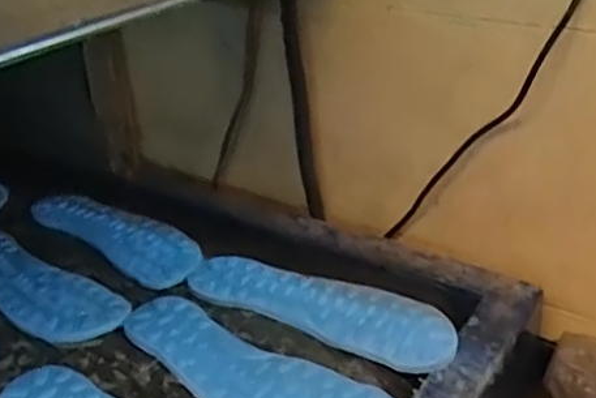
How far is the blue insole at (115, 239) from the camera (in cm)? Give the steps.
Endpoints: (46, 197), (183, 281)
True size ~ 17.7 cm
Size in pixels = sqrt((183 - 46)**2 + (281 - 197)**2) = 161 px
Focal length ~ 750 px
Depth = focal length * true size / size in pixels = 750 * 17.7 / 161 = 82.5 cm
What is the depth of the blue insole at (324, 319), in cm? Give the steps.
Endpoints: (202, 261), (455, 353)
True size ~ 24.1 cm
Size in pixels = sqrt((455 - 202)**2 + (353 - 261)**2) = 269 px
Depth = focal length * true size / size in pixels = 750 * 24.1 / 269 = 67.2 cm
